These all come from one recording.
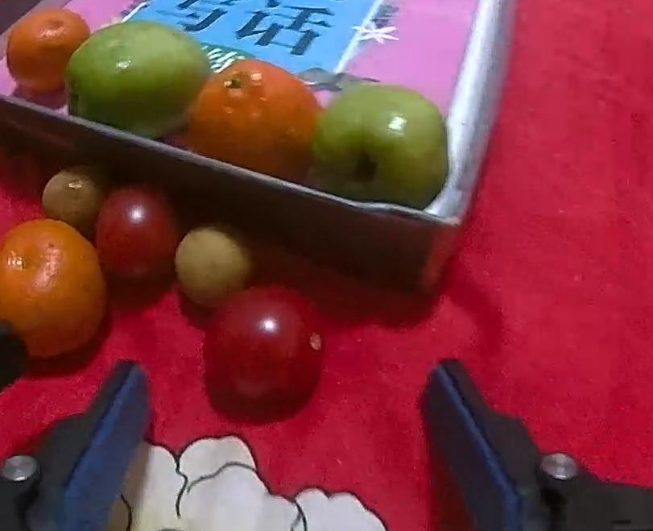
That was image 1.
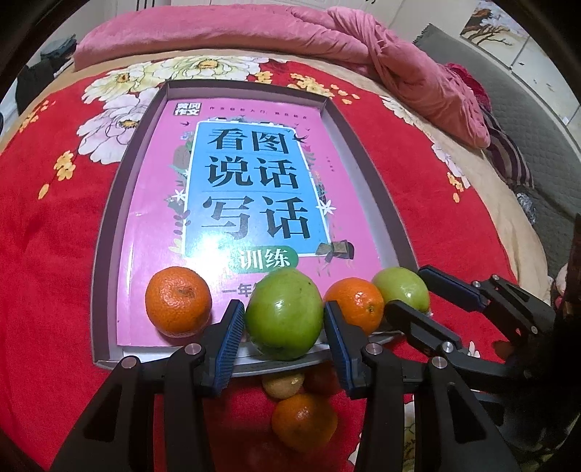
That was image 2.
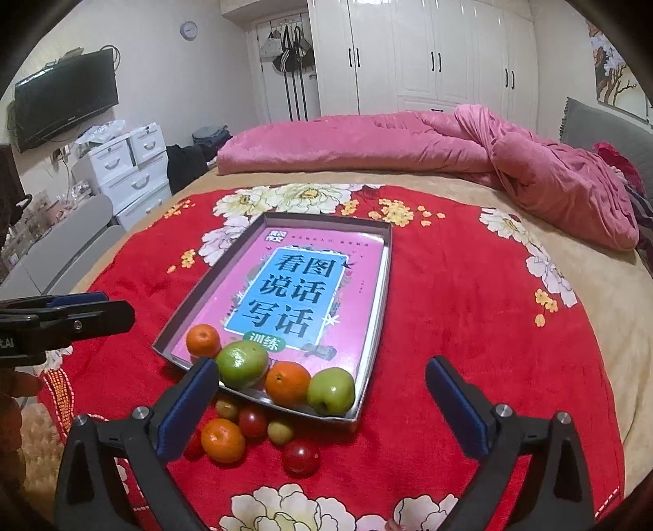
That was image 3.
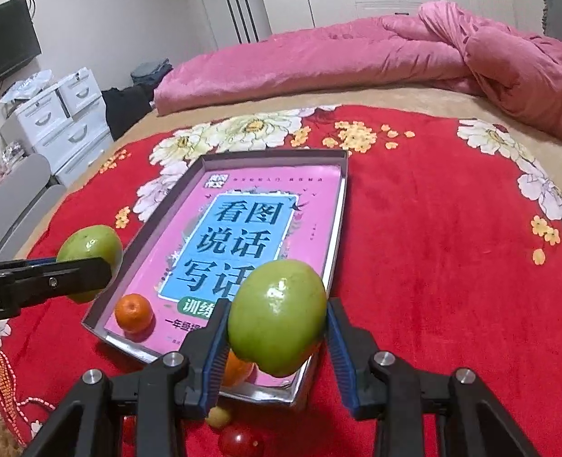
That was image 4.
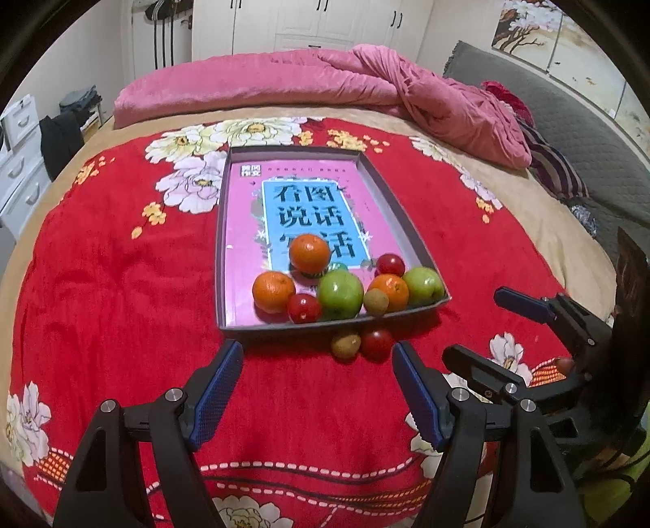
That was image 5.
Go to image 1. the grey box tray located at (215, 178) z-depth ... 12.9 cm.
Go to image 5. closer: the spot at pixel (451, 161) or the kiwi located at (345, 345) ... The kiwi located at (345, 345).
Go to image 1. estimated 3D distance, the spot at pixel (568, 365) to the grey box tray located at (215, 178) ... 11.3 cm.
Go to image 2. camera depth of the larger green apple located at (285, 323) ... 10.3 cm.
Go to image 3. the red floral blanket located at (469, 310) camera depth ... 27.2 cm.
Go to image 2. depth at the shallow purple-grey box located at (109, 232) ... 11.3 cm.
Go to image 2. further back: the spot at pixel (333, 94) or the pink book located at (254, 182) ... The spot at pixel (333, 94).
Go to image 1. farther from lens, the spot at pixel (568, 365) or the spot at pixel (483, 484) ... The spot at pixel (568, 365).
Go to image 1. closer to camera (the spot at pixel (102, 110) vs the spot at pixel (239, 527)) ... The spot at pixel (239, 527).
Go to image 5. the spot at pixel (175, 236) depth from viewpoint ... 25.9 cm.
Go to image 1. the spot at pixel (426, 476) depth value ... 11.5 cm.
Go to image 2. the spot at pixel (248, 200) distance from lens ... 17.8 cm.
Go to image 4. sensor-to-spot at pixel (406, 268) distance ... 23.9 cm.
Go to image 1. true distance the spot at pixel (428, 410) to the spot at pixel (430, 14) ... 19.2 cm.
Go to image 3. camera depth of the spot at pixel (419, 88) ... 177.0 cm.
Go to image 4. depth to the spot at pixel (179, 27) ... 232.2 cm.
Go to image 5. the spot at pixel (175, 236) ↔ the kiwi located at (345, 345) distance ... 22.7 cm.
